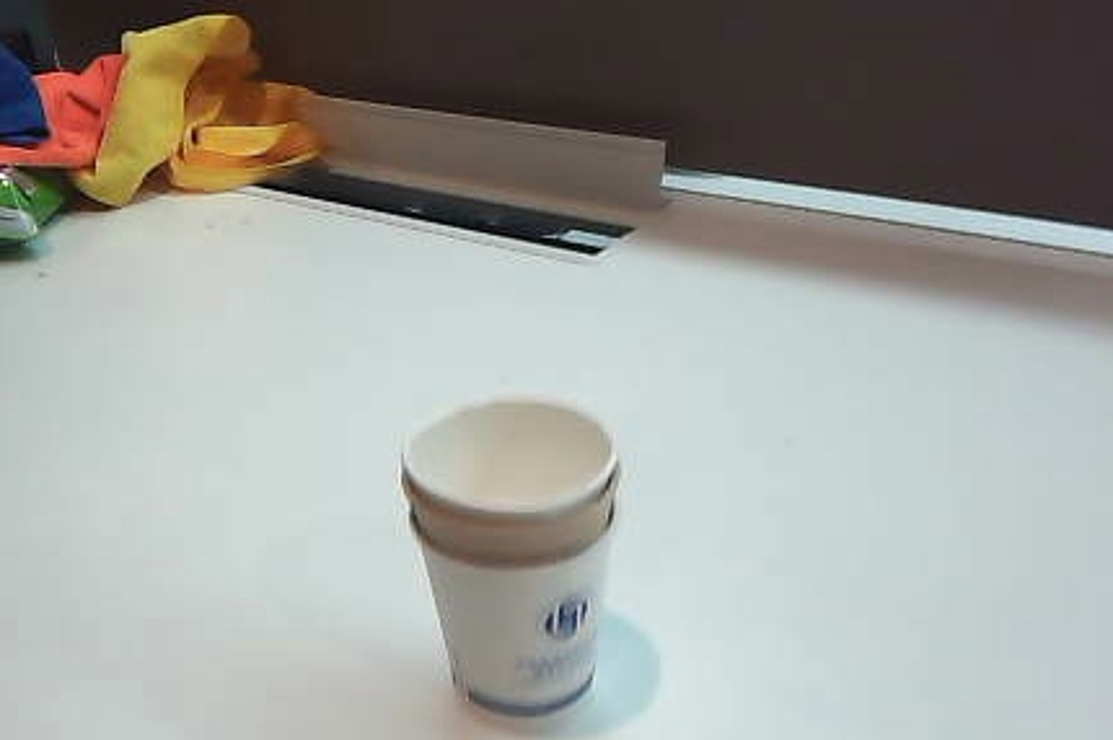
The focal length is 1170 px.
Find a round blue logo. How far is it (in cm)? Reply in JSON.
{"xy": [565, 617], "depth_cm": 41.3}
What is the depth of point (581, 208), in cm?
90.4
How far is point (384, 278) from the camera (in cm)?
82.9
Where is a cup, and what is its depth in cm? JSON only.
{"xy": [513, 477], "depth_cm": 45.3}
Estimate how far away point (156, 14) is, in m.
1.167
